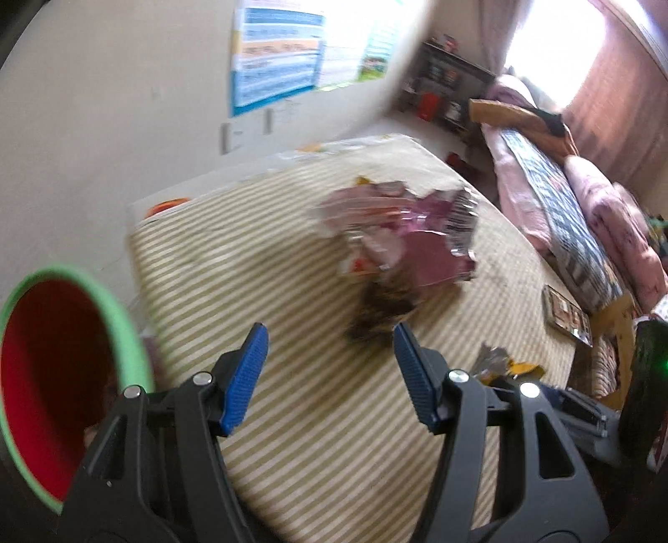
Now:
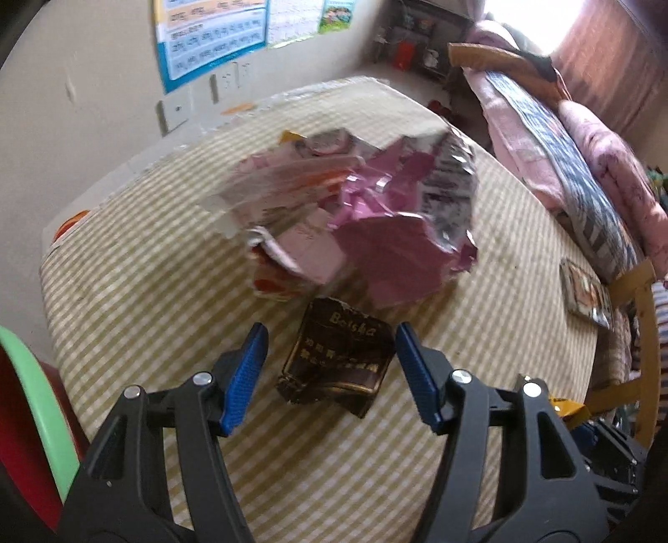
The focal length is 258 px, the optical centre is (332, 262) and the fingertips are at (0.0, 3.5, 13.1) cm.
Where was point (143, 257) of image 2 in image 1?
[249, 242]
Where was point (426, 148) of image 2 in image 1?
[447, 198]
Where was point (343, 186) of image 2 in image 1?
[400, 216]
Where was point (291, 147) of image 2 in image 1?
[368, 188]
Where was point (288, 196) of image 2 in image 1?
[363, 218]
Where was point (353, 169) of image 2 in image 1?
[405, 207]
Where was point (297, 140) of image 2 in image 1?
[371, 184]
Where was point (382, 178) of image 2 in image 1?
[421, 214]
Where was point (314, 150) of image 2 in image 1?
[383, 192]
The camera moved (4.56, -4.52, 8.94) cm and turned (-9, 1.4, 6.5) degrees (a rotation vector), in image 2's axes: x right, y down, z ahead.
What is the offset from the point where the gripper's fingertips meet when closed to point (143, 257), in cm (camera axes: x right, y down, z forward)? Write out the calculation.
Same point in image 1: (249, 242)
Lens distortion: too large to triangulate
Estimated depth ≈ 15.1 cm
Right of the camera ≈ -13.8 cm
Down from the camera ≈ -0.3 cm
From the fingertips = (right, down, depth) − fingertips = (-13.8, -0.3, 15.1) − (0.0, 3.5, 13.1) = (-13.8, -3.8, 2.0) cm
Is that point where the fingertips would close? no
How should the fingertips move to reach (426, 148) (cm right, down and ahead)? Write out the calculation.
Same point in image 1: (447, 198)
Lens distortion: too large to triangulate
Estimated depth ≈ 14.3 cm
Right of the camera ≈ 5.9 cm
Down from the camera ≈ -7.1 cm
From the fingertips = (right, down, depth) − fingertips = (5.9, -7.1, 14.3) − (0.0, 3.5, 13.1) = (5.9, -10.6, 1.2) cm
Is that point where the fingertips would close? no
